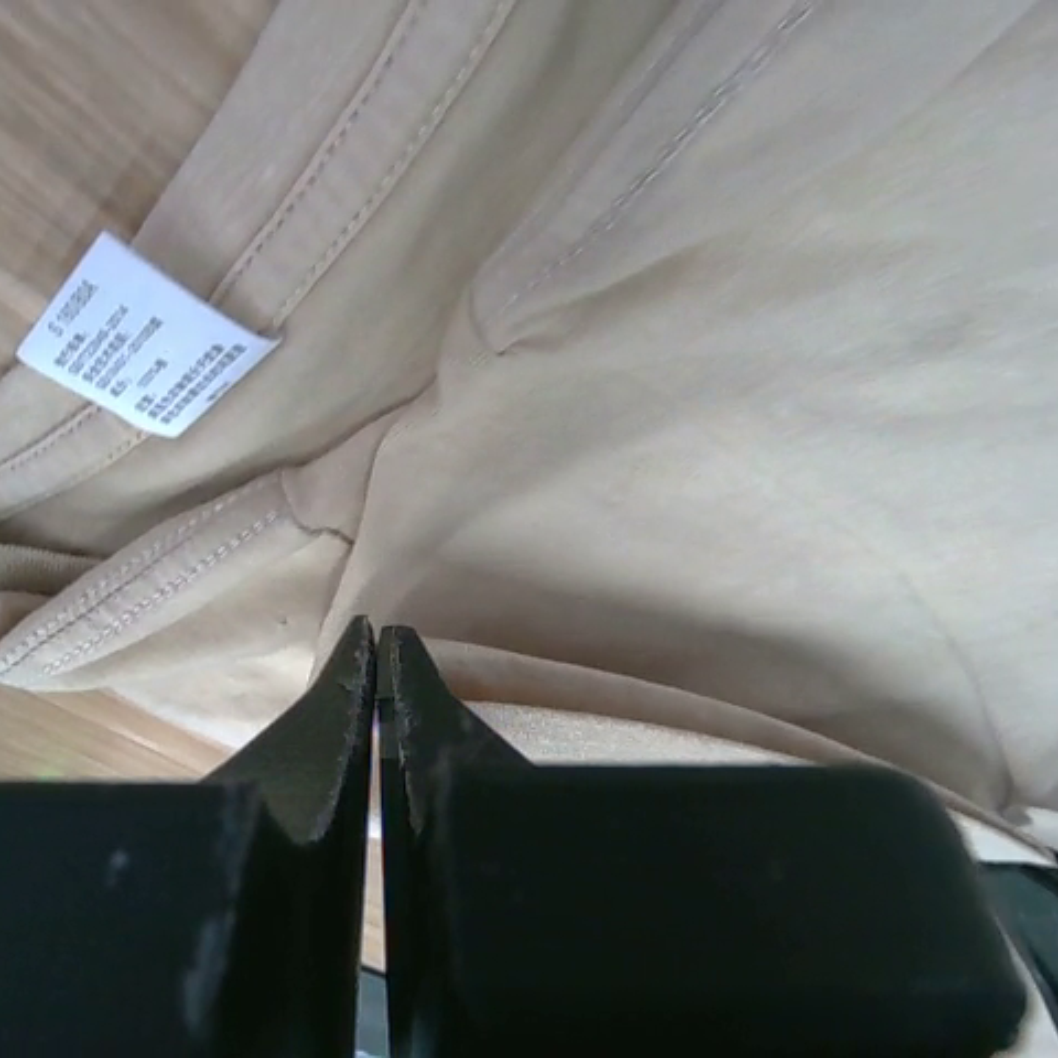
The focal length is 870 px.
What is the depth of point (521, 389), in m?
0.144
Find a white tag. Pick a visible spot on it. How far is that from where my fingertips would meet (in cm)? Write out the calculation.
Where the fingertips would meet: at (381, 640), depth ≈ 14.9 cm
White tag: at (122, 336), depth ≈ 13.4 cm
Forward = object depth − fingertip depth = 13.4 − 14.9 = -1.5 cm
Right of the fingertips ≈ -4.0 cm
Down from the fingertips ≈ -4.9 cm
Total distance = √(forward² + right² + down²) = √((-1.5)² + (-4.0)² + (-4.9)²) = 6.5 cm
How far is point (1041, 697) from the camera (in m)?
0.185
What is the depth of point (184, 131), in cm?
12.0
